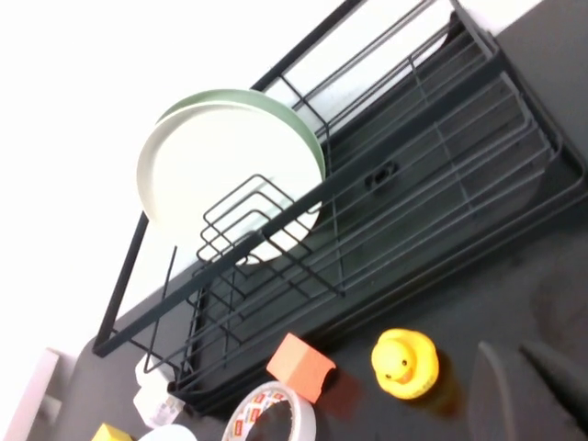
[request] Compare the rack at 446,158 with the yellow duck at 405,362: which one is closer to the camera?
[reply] the yellow duck
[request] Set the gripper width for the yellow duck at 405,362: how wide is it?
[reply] 4.6 centimetres
